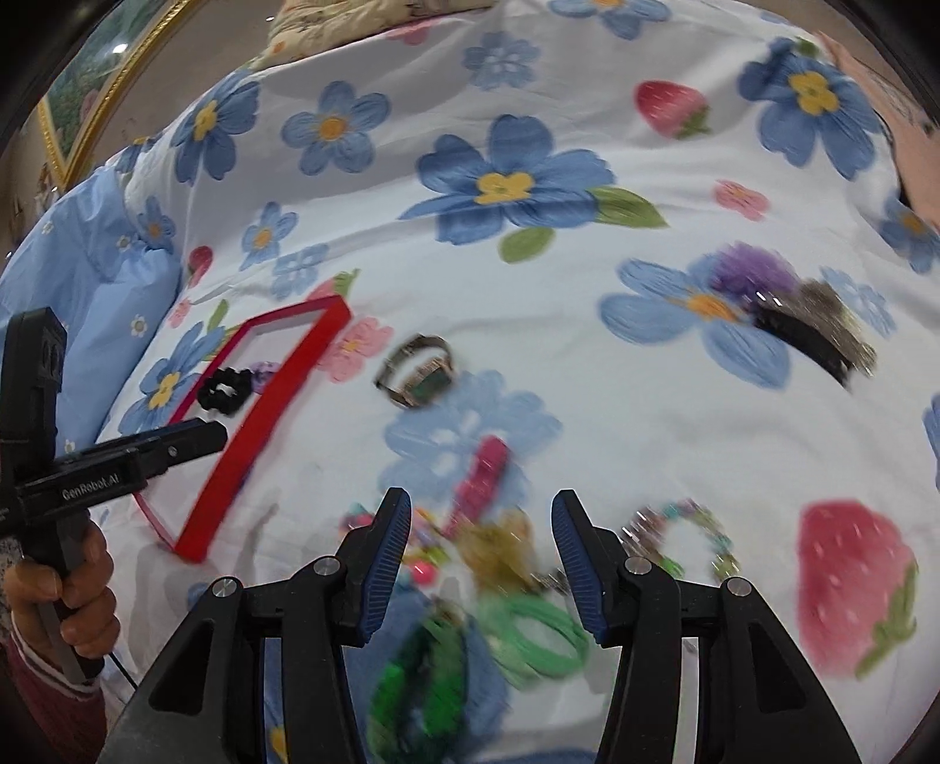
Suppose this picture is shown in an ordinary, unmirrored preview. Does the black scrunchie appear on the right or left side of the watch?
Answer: Left
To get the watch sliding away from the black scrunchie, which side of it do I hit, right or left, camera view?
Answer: Left
